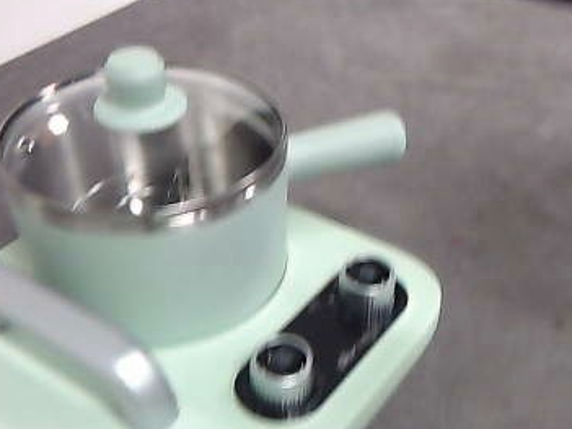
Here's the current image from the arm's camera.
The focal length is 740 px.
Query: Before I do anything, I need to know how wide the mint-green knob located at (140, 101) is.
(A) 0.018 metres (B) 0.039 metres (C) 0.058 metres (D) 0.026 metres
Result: (B)
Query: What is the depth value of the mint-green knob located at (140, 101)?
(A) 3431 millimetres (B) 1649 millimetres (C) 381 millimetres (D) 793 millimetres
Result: (C)
